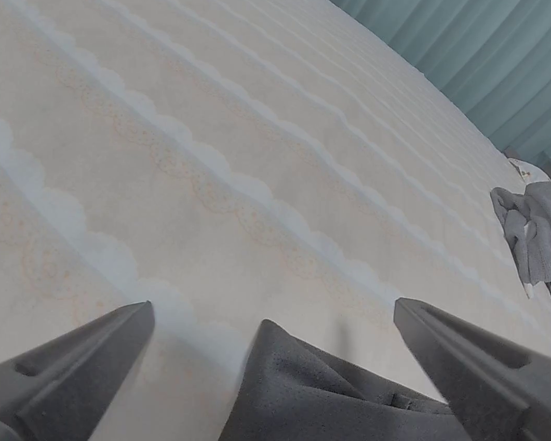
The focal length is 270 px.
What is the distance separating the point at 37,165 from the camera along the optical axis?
0.095m

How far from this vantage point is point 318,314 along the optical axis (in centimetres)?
13.2

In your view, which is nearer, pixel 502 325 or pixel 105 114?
pixel 105 114

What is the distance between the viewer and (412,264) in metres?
0.191

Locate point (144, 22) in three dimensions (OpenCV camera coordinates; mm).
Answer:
(-117, -170, 182)

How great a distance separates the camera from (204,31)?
0.720ft

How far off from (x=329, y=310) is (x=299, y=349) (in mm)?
35

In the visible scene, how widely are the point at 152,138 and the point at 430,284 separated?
215 millimetres

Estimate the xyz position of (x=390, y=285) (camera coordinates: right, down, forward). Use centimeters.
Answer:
(7.4, 4.4, 16.8)

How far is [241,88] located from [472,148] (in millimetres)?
659

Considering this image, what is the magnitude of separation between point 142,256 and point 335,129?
0.199m

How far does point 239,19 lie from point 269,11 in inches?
4.90

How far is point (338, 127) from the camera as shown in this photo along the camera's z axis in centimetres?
24.2

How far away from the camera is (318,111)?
23.8cm

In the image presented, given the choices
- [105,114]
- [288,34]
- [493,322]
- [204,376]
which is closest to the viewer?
[204,376]

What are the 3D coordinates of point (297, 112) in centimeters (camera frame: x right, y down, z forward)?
(1.9, -9.2, 21.8)

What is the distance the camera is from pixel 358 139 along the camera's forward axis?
0.249 metres

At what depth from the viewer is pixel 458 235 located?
25.9cm

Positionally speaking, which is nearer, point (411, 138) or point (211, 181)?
point (211, 181)

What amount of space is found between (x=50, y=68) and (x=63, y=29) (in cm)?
5.3

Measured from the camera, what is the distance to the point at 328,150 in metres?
0.211

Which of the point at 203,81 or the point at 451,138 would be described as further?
the point at 451,138

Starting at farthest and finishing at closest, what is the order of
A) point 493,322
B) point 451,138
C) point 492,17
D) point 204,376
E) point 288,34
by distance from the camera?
point 492,17 → point 451,138 → point 288,34 → point 493,322 → point 204,376
